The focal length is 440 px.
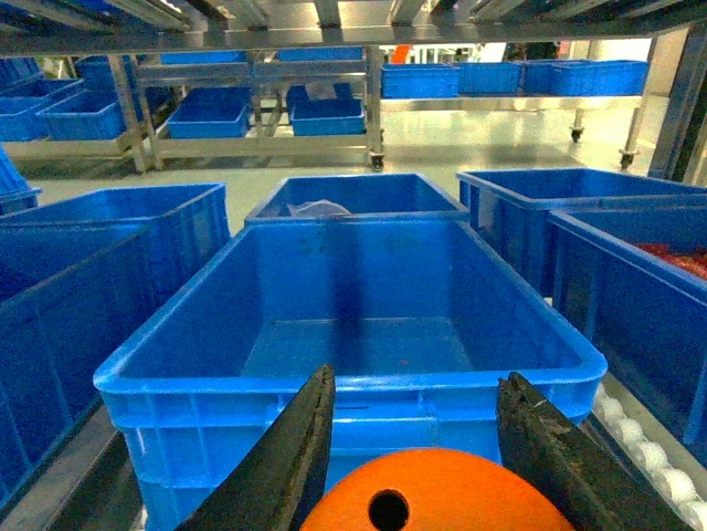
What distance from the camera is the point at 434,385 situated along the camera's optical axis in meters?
0.26

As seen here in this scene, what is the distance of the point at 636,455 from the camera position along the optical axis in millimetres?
455

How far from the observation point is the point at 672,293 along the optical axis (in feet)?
1.47

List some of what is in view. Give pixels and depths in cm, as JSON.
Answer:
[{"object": "orange cap", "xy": [436, 496], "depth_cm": 6.4}]

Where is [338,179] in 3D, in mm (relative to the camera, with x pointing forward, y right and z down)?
(1084, -56, -234)

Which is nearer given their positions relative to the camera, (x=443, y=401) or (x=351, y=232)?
(x=443, y=401)

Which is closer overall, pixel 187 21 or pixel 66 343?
pixel 66 343

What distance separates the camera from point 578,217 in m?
0.70

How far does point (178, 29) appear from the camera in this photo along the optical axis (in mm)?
915

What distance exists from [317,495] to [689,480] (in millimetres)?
494

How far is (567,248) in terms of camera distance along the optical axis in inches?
25.96

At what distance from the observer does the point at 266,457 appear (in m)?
0.07

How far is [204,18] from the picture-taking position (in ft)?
3.02

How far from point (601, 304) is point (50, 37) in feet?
3.83

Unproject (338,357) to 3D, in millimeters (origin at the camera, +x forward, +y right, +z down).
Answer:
(617, -32, 115)

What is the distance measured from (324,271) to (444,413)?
0.44m

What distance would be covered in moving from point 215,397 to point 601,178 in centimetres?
107.4

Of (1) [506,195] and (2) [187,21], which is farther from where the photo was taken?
(2) [187,21]
